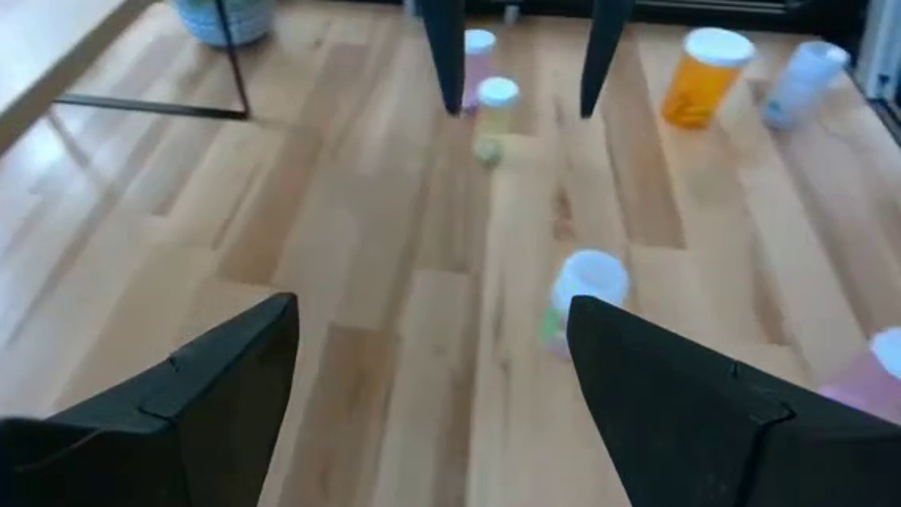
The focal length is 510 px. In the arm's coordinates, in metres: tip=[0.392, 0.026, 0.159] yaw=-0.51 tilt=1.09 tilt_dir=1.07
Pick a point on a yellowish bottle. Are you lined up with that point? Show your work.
Yellowish bottle: pixel (498, 89)
Going straight down, the gripper lands: below the image
Error right in the image ≈ 0.056 m
Error up in the image ≈ 0.248 m
Image right, in the arm's axes = (cos(yaw), sin(yaw)) = (cos(-0.51), sin(-0.51)) = (0.873, -0.488)
Image up, in the arm's axes = (-sin(yaw), cos(yaw)) = (0.488, 0.873)
Move = error right × image right + error up × image up = 0.056 × (0.873, -0.488) + 0.248 × (0.488, 0.873) = (0.170, 0.189) m
New position = tip + move = (0.392, 0.026) + (0.170, 0.189) = (0.562, 0.215) m
Distance to move = √(0.170² + 0.189²) = 0.254 m
Lined up (within 0.02 m)? 0.254 ≥ 0.02, so no
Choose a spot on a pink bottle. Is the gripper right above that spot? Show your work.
Pink bottle: pixel (863, 387)
Going straight down, the gripper lands: below the image
Error right in the image ≈ 0.206 m
Error up in the image ≈ 0.048 m
Image right, in the arm's axes = (cos(yaw), sin(yaw)) = (cos(-0.51), sin(-0.51)) = (0.873, -0.488)
Image up, in the arm's axes = (-sin(yaw), cos(yaw)) = (0.488, 0.873)
Move = error right × image right + error up × image up = 0.206 × (0.873, -0.488) + 0.048 × (0.488, 0.873) = (0.203, -0.059) m
New position = tip + move = (0.392, 0.026) + (0.203, -0.059) = (0.595, -0.033) m
Distance to move = √(0.203² + (-0.059)²) = 0.211 m
Lined up (within 0.02 m)? 0.211 ≥ 0.02, so no
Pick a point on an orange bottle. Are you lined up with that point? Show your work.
Orange bottle: pixel (719, 51)
Going straight down, the gripper lands: below the image
Error right in the image ≈ 0.224 m
Error up in the image ≈ 0.290 m
Image right, in the arm's axes = (cos(yaw), sin(yaw)) = (cos(-0.51), sin(-0.51)) = (0.873, -0.488)
Image up, in the arm's axes = (-sin(yaw), cos(yaw)) = (0.488, 0.873)
Move = error right × image right + error up × image up = 0.224 × (0.873, -0.488) + 0.290 × (0.488, 0.873) = (0.337, 0.144) m
New position = tip + move = (0.392, 0.026) + (0.337, 0.144) = (0.729, 0.170) m
Distance to move = √(0.337² + 0.144²) = 0.366 m
Lined up (within 0.02 m)? 0.366 ≥ 0.02, so no
